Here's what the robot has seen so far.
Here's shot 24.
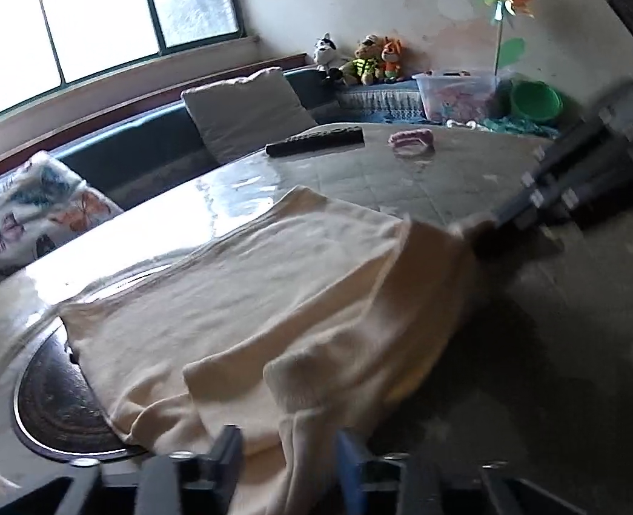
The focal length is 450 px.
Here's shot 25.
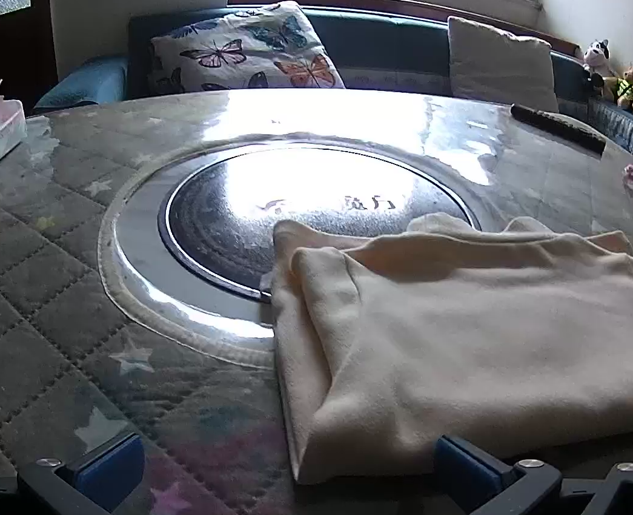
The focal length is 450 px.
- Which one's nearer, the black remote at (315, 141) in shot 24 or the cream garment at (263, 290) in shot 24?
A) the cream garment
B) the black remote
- A
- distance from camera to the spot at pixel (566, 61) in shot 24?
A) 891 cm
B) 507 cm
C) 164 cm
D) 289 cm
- C
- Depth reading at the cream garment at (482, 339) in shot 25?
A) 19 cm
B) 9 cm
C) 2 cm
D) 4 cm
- A
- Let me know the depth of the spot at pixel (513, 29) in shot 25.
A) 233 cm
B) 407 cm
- A
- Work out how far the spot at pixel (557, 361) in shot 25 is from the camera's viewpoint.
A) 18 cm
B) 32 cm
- A
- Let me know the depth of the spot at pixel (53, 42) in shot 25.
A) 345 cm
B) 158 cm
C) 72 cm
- B
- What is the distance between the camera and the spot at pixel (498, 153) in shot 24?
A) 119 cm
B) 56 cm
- B
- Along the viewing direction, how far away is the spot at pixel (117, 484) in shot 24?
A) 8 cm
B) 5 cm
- A
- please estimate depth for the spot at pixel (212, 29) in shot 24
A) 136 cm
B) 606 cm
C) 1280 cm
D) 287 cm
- D
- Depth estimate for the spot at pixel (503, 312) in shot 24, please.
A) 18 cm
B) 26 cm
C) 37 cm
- B
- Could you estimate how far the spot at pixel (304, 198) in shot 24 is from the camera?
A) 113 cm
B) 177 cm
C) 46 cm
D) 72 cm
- C
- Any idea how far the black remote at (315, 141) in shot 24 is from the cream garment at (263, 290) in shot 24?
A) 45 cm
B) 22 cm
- A
